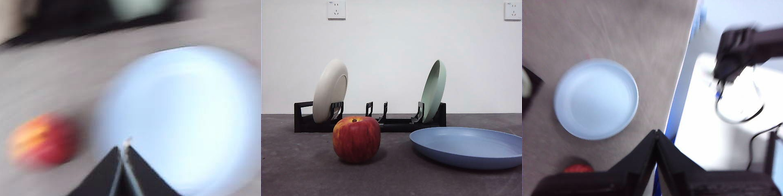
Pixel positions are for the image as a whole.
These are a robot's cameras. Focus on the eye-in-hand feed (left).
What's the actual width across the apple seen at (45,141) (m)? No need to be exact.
~0.07 meters
